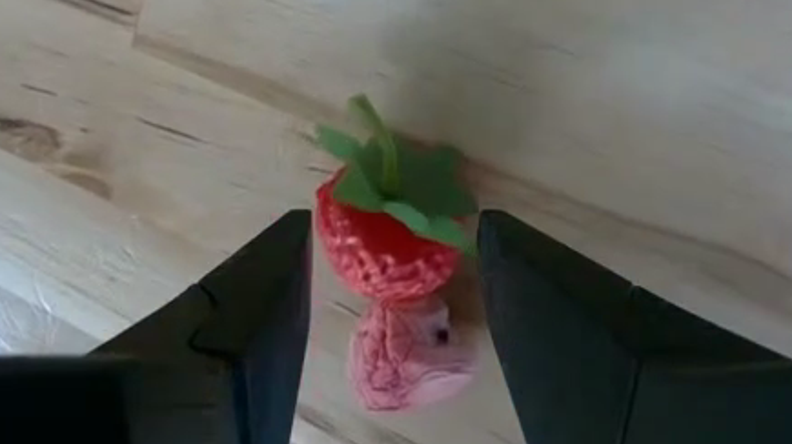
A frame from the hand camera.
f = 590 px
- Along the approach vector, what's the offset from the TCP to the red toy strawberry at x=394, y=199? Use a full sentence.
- The fingertips would draw even with the red toy strawberry at x=394, y=199 after a forward move of 0.013 m.
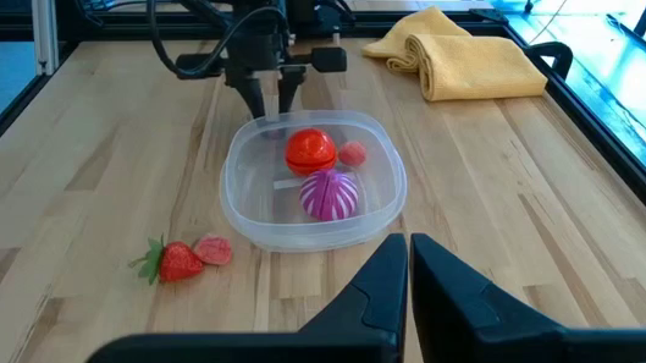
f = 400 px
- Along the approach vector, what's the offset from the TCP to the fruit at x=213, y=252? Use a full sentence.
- The fingertips would draw even with the fruit at x=213, y=252 after a forward move of 0.211 m.
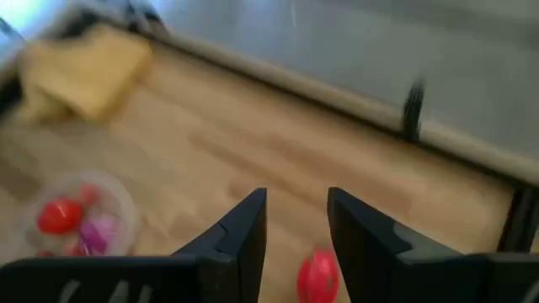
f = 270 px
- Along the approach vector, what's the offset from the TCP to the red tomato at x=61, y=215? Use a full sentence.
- The fingertips would draw even with the red tomato at x=61, y=215 after a forward move of 0.234 m.
